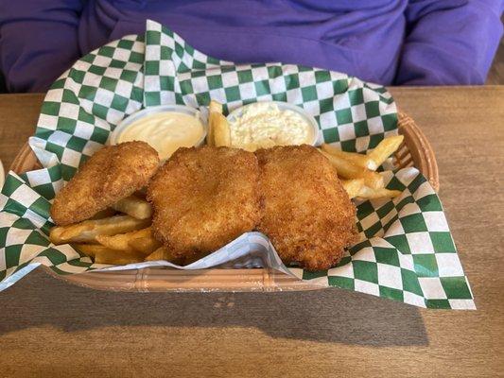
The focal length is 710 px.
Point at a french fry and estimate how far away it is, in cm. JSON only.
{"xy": [95, 229], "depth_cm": 44.3}
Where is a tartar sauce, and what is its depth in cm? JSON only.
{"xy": [165, 131], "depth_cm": 55.4}
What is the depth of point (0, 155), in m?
0.548
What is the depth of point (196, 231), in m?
0.417
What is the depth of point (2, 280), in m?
0.416
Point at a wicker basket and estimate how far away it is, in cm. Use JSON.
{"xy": [234, 276], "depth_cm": 40.6}
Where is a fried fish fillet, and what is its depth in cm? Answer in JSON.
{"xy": [304, 206], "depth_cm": 43.1}
